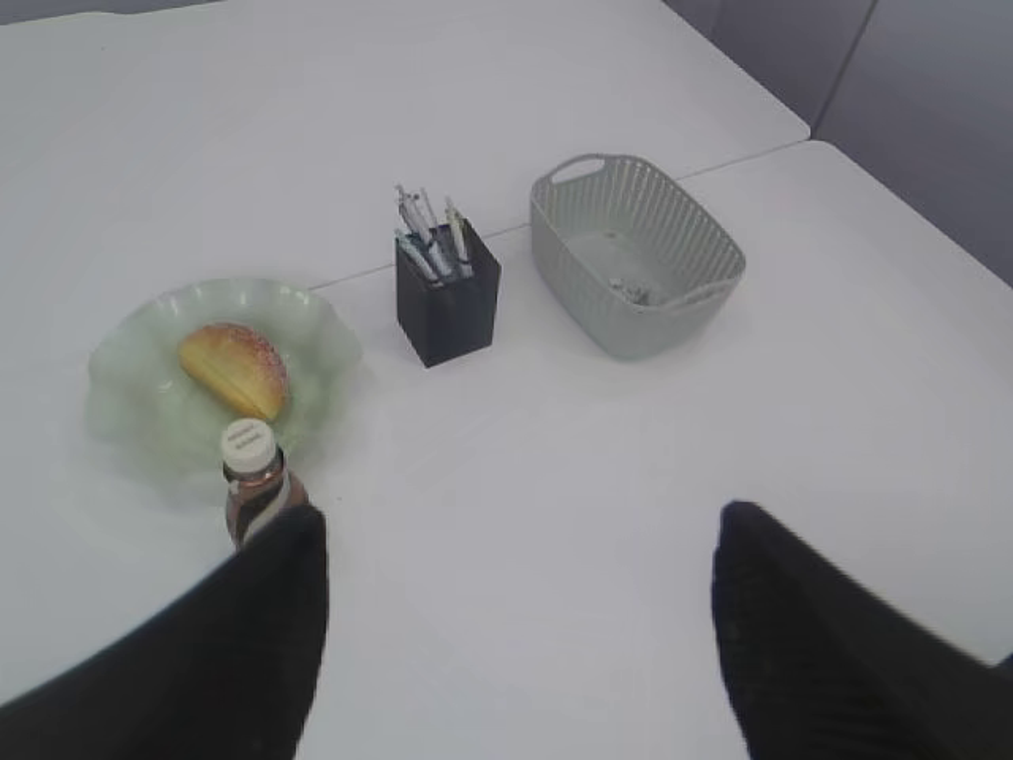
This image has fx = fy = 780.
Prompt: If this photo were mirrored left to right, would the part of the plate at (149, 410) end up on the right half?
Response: yes

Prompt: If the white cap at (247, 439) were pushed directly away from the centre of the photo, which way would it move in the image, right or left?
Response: left

